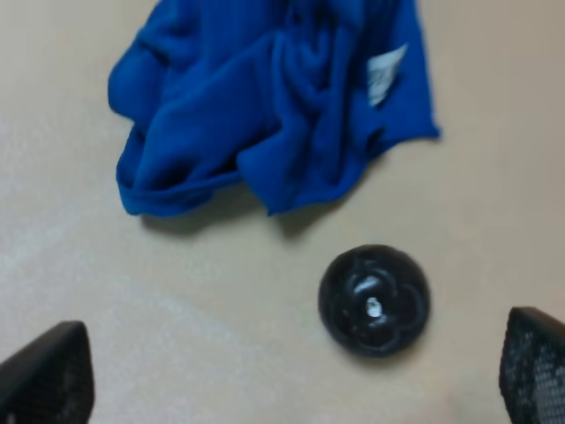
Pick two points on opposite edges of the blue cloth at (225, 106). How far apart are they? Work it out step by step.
True size ≈ 16.8 cm
Edges: (113, 109), (430, 101)
Size in the image = √((430 − 113)² + (109 − 101)²) = 317 px
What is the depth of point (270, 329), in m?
0.301
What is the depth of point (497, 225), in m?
0.289
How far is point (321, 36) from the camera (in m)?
0.248
